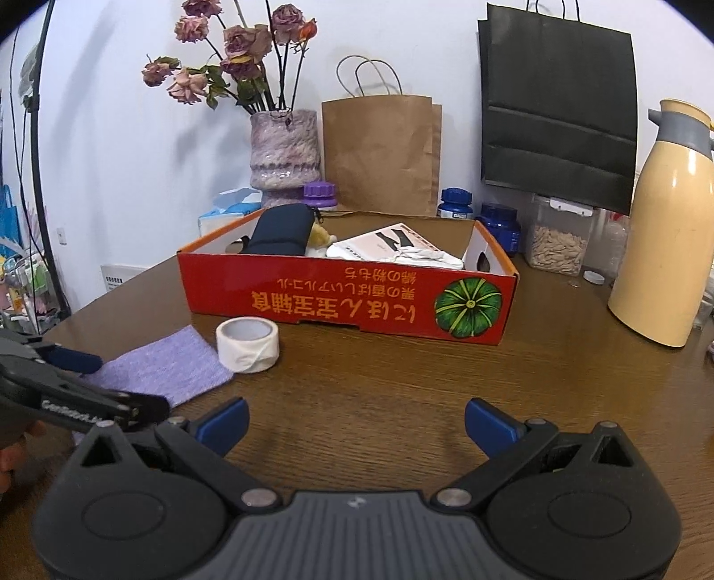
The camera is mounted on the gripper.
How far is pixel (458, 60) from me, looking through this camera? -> 44.0 cm
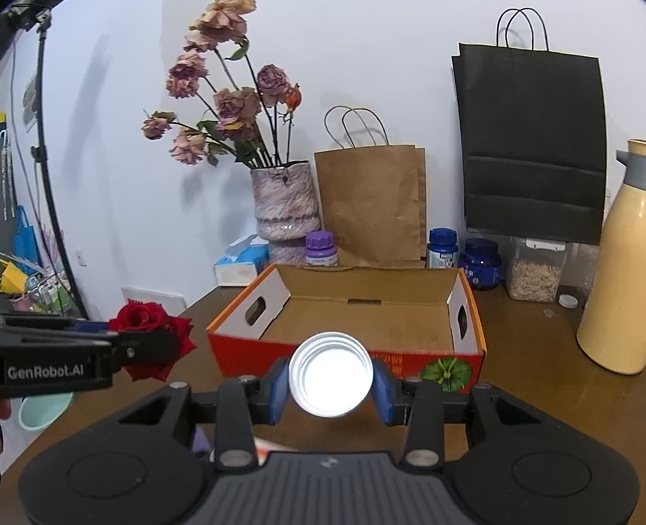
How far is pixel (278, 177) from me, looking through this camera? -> 57.5 cm
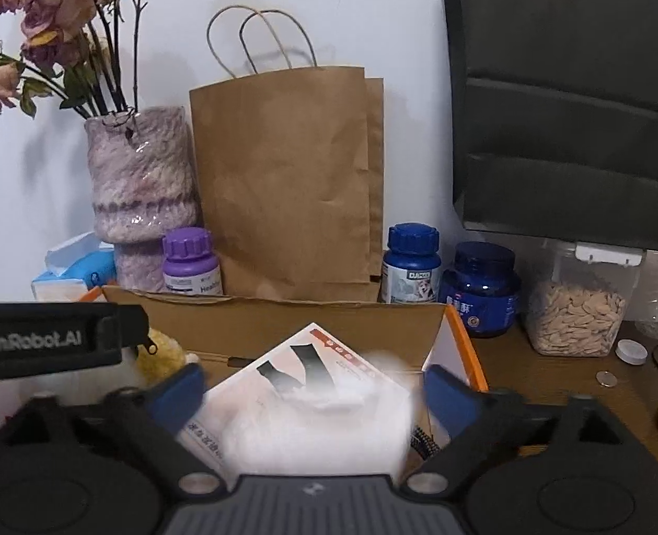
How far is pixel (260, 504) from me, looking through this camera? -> 4.9 cm
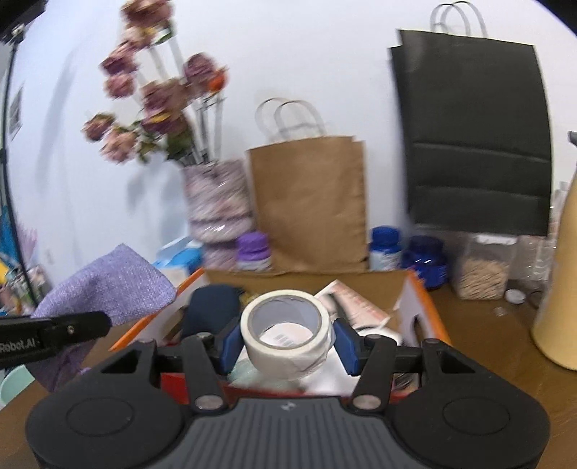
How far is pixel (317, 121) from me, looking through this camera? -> 46.0 cm
